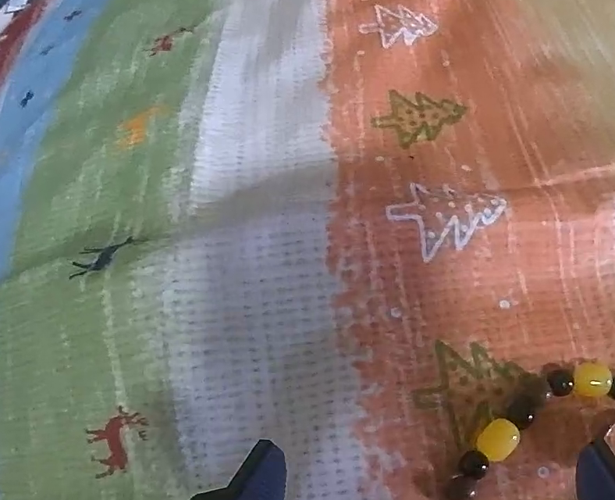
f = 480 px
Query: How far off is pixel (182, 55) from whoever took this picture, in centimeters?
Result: 27.0 centimetres
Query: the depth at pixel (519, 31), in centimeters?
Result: 22.3 centimetres
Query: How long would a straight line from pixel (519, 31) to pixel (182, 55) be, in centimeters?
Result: 19.2 centimetres
